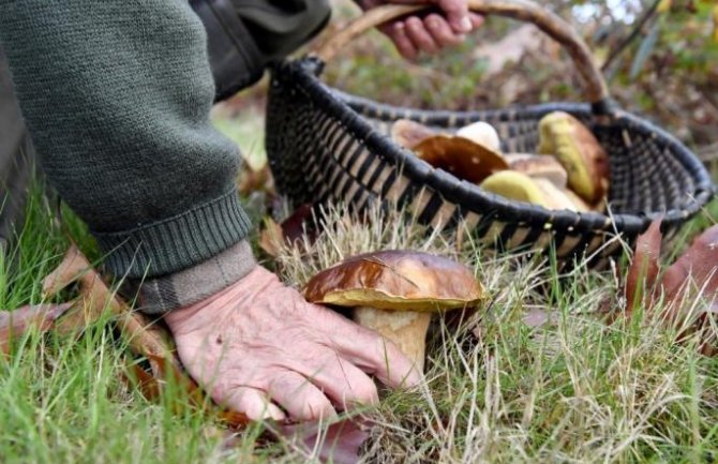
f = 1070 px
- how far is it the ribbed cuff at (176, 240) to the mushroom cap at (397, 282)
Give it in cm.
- Approximately 14.8 cm.
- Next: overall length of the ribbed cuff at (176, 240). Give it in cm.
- I make the ribbed cuff at (176, 240) about 9.7 cm.
